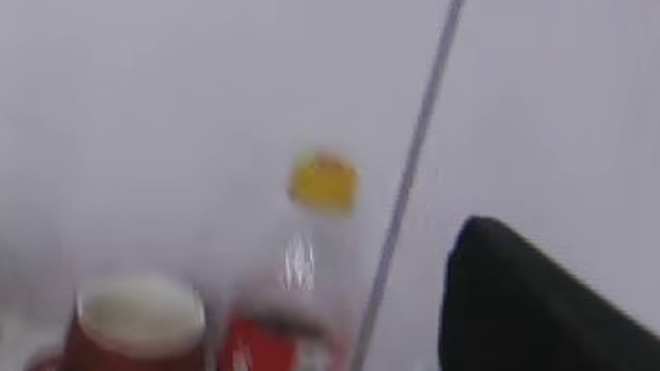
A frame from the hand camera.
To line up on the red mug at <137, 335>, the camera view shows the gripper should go down.
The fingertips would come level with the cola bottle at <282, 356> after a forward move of 9.0 inches.
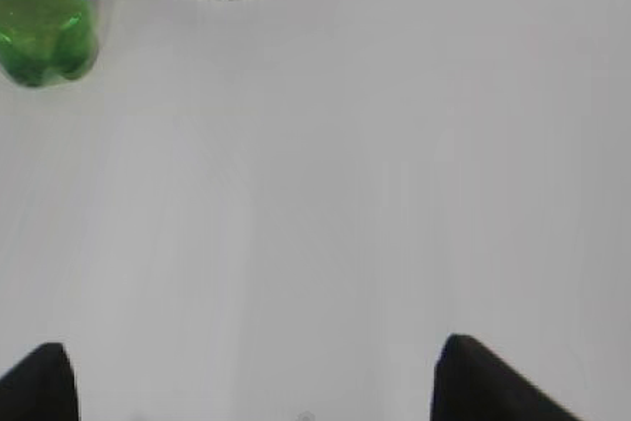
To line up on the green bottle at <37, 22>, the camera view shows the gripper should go up.
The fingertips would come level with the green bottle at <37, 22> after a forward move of 11.1 inches.
